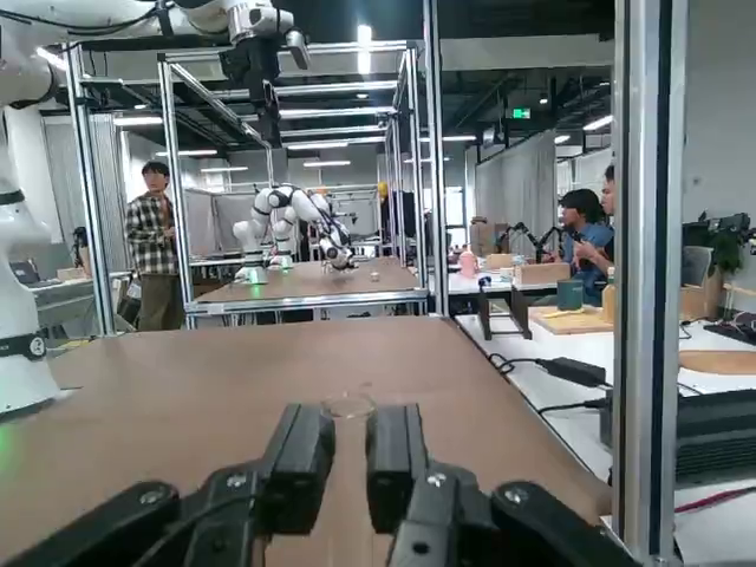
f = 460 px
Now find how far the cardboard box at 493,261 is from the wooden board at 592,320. 1.590 m
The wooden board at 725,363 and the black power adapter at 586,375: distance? 0.331 m
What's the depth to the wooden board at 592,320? 1.371 m
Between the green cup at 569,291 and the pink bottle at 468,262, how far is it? 1.319 m
